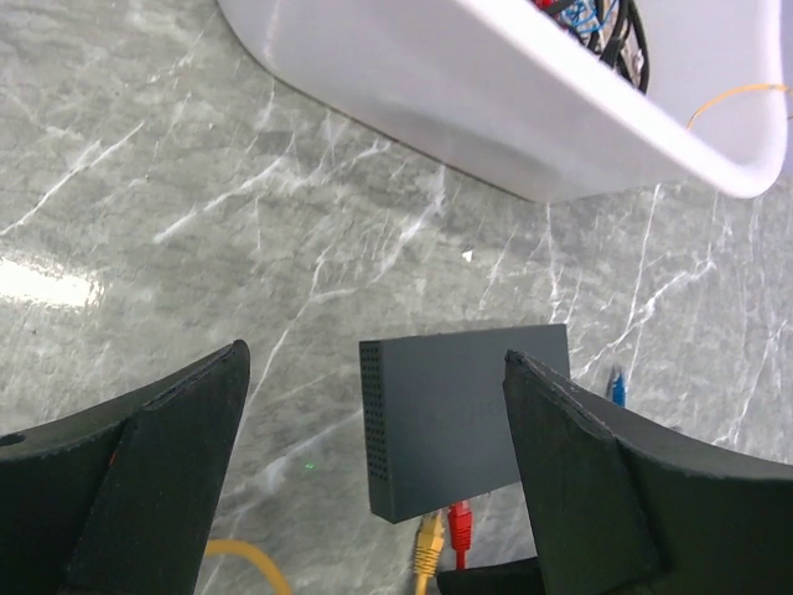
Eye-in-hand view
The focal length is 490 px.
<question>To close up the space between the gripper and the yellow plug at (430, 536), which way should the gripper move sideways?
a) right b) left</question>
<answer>a</answer>
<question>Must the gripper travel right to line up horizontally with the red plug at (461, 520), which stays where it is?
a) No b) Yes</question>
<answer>b</answer>
